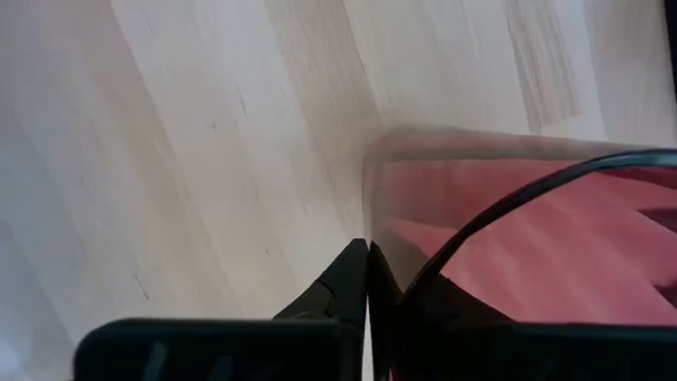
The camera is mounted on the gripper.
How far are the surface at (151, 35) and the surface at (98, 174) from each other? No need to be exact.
Approx. 105mm
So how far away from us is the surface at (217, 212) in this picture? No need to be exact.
Approx. 249mm
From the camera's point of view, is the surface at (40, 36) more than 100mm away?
Yep
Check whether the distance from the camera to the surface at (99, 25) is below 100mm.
Nope
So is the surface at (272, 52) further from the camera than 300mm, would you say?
Nope
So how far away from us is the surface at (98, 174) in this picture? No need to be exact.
Approx. 245mm
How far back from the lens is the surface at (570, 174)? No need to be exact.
Approx. 237mm
